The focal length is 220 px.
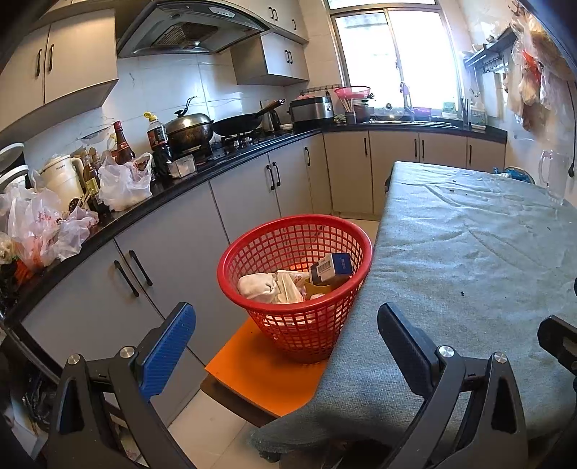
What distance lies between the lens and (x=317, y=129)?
1.45 metres

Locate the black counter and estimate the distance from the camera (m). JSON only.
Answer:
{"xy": [173, 195], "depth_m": 0.606}

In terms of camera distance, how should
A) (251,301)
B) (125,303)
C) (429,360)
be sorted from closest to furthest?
(429,360), (251,301), (125,303)

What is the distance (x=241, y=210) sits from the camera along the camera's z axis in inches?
35.54

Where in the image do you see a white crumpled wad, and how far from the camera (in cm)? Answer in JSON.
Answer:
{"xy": [258, 285], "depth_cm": 29.9}

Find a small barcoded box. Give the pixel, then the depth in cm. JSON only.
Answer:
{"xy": [331, 267], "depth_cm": 31.0}

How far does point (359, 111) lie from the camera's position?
154.6 cm

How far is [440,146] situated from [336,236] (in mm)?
1402

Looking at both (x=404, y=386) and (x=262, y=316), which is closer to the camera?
(x=404, y=386)

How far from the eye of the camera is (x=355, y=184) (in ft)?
5.38

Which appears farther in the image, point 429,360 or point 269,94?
point 269,94

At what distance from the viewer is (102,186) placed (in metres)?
0.48

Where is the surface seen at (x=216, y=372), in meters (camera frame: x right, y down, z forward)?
(-0.125, 0.236, 0.330)

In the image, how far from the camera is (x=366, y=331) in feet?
0.56

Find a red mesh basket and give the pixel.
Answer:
(296, 249)

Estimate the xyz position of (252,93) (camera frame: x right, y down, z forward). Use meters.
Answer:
(-0.286, -1.231, 1.558)

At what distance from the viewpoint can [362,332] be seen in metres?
0.17

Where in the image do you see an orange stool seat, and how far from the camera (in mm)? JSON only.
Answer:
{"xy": [267, 364], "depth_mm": 334}

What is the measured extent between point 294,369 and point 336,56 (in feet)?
7.64

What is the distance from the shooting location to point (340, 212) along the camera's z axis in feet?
6.04

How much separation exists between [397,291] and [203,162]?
872mm

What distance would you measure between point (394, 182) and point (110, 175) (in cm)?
79.1
